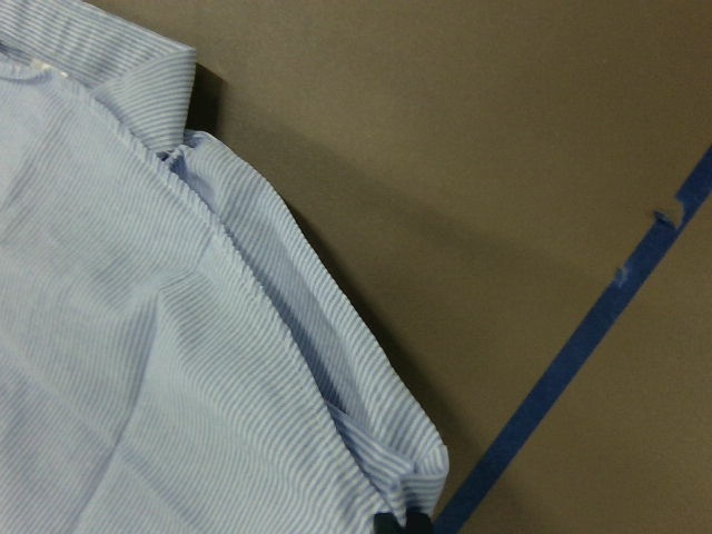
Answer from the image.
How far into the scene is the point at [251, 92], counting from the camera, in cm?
24.4 centimeters.
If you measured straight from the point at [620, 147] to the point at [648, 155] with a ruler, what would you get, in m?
0.011 meters.
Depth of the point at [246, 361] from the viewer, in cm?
21.0 centimeters.
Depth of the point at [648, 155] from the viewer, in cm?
20.3 centimeters.
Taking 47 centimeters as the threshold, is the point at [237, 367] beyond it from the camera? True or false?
False.
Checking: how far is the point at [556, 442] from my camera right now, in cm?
21.2 centimeters.
